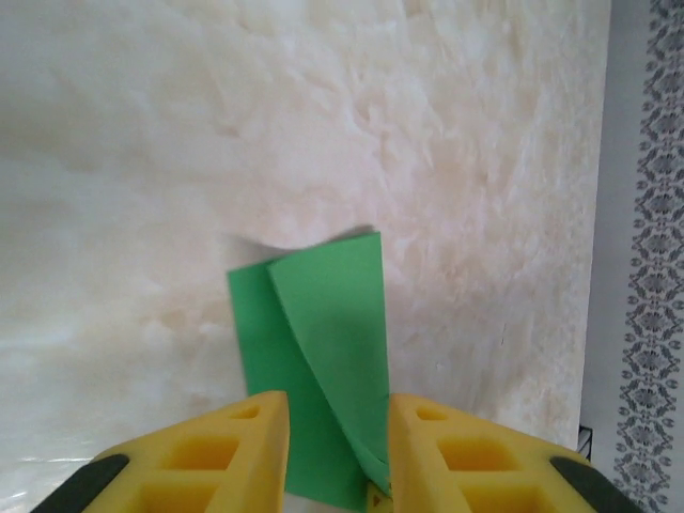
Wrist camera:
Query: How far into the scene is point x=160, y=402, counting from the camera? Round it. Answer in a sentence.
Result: The camera's distance to point x=160, y=402 comes out to 6 in.
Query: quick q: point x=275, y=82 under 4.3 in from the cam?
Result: no
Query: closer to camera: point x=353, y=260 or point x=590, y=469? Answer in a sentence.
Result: The nearer to the camera, of point x=353, y=260 and point x=590, y=469, is point x=590, y=469.
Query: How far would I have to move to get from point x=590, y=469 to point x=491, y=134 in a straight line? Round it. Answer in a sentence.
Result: Going straight from point x=590, y=469 to point x=491, y=134 covers 13 in.
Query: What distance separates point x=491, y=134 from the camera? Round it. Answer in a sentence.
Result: Point x=491, y=134 lies at roughly 13 in from the camera.
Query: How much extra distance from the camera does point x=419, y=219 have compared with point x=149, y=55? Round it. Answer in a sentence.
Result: In this image, point x=419, y=219 is behind point x=149, y=55 by roughly 5 in.
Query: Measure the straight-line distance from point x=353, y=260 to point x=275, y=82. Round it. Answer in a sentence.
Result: The straight-line distance between point x=353, y=260 and point x=275, y=82 is 4 in.
